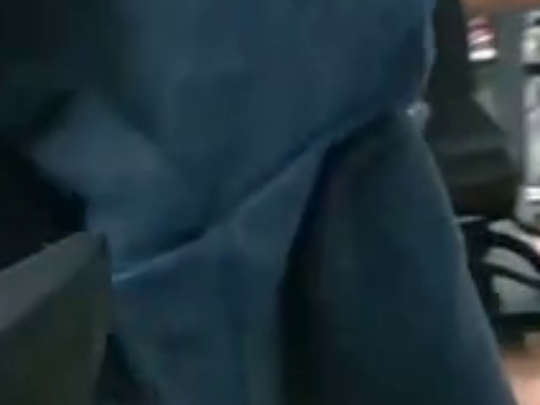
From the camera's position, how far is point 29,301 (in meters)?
0.086

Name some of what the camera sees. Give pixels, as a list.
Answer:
- cloth (243, 118)

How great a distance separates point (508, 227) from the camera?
69.9 cm

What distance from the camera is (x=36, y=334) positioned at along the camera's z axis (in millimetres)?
83

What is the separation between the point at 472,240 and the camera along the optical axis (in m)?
0.648

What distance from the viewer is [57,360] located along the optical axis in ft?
0.289
